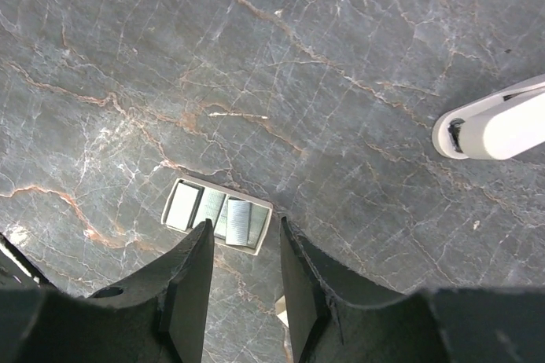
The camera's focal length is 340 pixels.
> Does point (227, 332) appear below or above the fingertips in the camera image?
below
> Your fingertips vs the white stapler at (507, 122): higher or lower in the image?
lower
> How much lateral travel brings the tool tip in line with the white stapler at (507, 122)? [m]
right 0.118 m
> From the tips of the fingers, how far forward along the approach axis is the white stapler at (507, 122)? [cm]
3.9 cm
